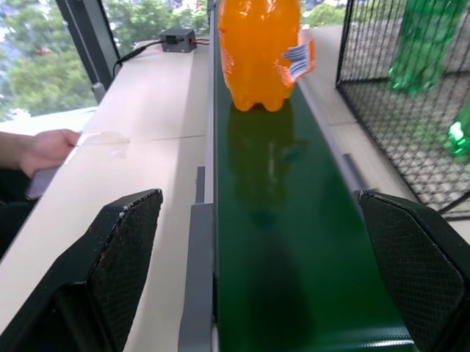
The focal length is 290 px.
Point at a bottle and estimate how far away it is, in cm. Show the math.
Position in the image: (258, 31)
Endpoints: (221, 55), (312, 55)
Apparent size = 312 − 221 = 91 px
Real size ≈ 6.8 cm
Depth = focal length × real size / apparent size = 290 × 6.8 / 91 = 21.7 cm
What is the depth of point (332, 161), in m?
0.18
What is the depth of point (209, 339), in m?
0.11
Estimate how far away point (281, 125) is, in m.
0.21
